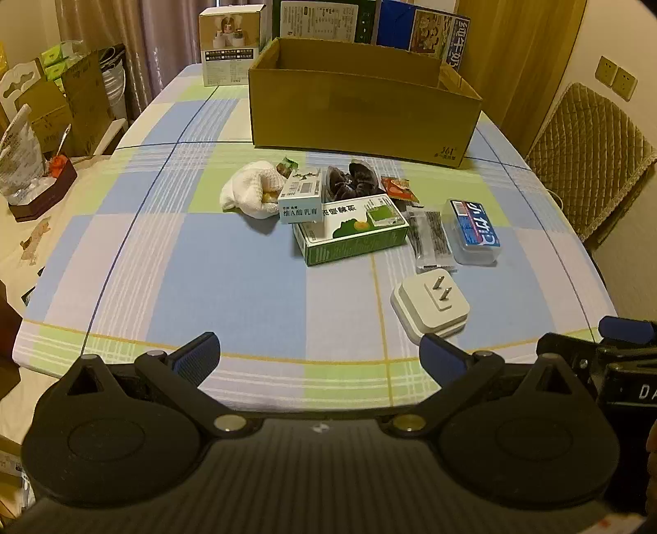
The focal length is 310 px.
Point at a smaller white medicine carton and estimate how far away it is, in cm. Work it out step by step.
Position in the image: (300, 197)
Endpoints: (279, 195), (321, 195)
Span in pixels = 321 - 279 = 42 px
Real span: about 3.9 cm
Depth = focal length * real span / span in pixels = 310 * 3.9 / 42 = 28.8 cm
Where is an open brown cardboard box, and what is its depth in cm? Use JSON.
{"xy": [361, 115], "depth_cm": 39.8}
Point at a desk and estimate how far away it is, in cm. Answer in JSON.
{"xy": [230, 263], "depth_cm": 31.0}
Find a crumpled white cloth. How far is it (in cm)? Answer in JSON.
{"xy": [249, 193], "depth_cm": 31.0}
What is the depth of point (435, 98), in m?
0.363
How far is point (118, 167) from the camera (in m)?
0.408
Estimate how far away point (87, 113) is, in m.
0.889
